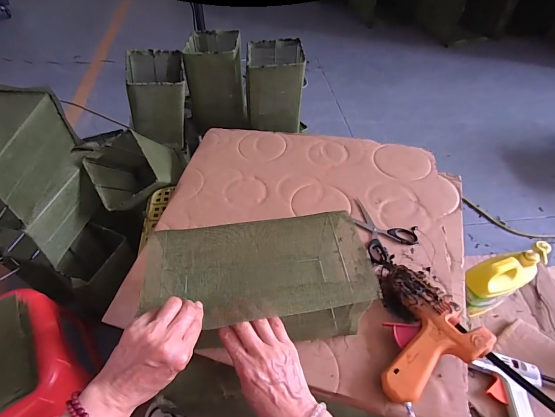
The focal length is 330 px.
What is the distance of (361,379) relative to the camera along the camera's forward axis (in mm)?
483

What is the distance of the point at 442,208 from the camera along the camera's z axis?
0.686 metres

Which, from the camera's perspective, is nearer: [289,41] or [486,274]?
[486,274]

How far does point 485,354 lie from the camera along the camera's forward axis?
0.468m

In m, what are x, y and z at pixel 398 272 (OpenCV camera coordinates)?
(0.190, 0.102, 0.553)

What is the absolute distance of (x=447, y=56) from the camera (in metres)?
1.868

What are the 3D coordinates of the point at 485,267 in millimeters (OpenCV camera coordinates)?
(442, 127, 770)

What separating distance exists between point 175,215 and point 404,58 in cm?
164.8

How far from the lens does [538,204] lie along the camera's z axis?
1149mm

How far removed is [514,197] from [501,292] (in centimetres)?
55.2

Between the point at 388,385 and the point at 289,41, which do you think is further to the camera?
the point at 289,41

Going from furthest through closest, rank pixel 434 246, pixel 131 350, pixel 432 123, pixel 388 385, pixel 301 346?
pixel 432 123
pixel 434 246
pixel 301 346
pixel 388 385
pixel 131 350

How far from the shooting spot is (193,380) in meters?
0.740

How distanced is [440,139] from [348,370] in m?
1.089

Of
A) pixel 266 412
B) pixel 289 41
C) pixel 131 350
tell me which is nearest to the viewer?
pixel 131 350

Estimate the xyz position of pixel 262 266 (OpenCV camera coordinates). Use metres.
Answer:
(-0.021, 0.076, 0.429)

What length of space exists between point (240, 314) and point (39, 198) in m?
0.524

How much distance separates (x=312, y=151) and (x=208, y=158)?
25.2 centimetres

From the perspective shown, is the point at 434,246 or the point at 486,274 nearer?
the point at 434,246

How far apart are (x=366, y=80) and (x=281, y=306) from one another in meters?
1.524

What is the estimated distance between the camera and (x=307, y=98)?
1540 millimetres

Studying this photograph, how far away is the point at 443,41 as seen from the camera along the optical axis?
6.389ft

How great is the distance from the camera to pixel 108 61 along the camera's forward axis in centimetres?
182.4
